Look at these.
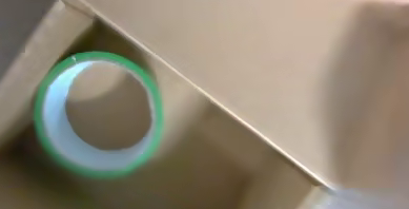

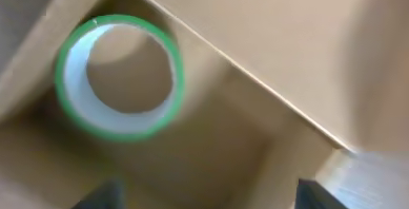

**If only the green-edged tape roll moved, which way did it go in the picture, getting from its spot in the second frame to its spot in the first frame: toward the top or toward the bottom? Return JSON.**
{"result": "toward the bottom"}

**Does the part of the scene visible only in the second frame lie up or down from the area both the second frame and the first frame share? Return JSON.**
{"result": "down"}

